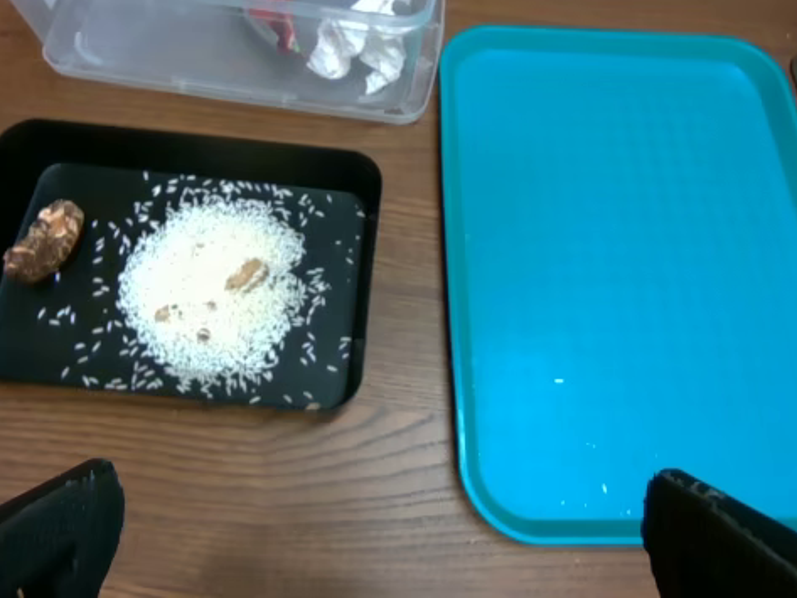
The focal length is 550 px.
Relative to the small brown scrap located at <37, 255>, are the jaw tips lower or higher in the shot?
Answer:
In the shot, the jaw tips appear lower than the small brown scrap located at <37, 255>.
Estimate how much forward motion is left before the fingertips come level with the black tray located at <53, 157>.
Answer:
It's 33.7 centimeters.
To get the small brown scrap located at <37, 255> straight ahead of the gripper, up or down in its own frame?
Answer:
Move down.
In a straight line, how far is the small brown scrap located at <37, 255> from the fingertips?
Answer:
Close to 35.2 centimeters.
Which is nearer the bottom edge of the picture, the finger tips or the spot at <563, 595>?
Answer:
The spot at <563, 595> is closer to the bottom edge than the finger tips.
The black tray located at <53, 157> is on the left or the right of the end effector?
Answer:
My answer: left.
